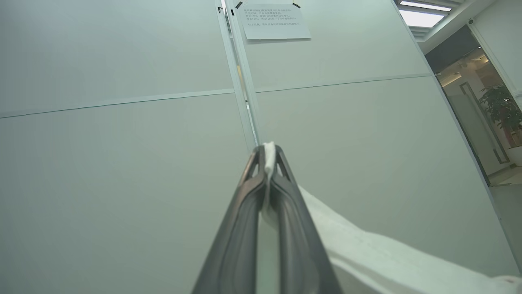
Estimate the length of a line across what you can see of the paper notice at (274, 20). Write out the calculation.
Actual size ≈ 25.8 cm
Edges: (240, 22), (304, 20)
Size in the image = √((304 − 240)² + (22 − 20)²) = 64 px
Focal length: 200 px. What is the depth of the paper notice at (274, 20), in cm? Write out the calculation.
Distance = focal length × actual size ÷ size in the image = 200 × 25.8 ÷ 64 = 80.6 cm
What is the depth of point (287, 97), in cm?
70.7
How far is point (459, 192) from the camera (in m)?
0.733
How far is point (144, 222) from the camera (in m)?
0.513
